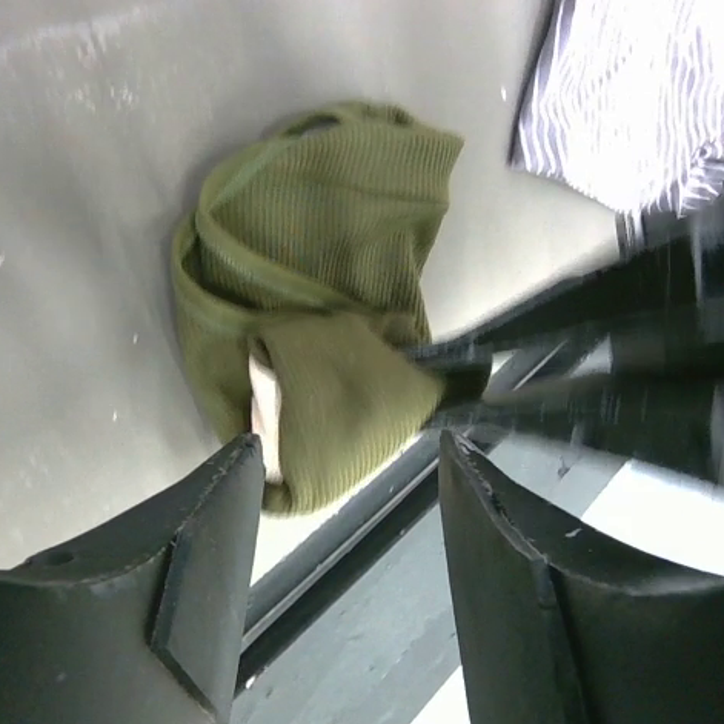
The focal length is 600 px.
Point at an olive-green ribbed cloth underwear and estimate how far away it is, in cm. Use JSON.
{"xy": [300, 252], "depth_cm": 18.7}
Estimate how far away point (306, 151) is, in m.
0.174
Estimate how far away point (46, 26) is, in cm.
13.6
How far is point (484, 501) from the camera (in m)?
0.098
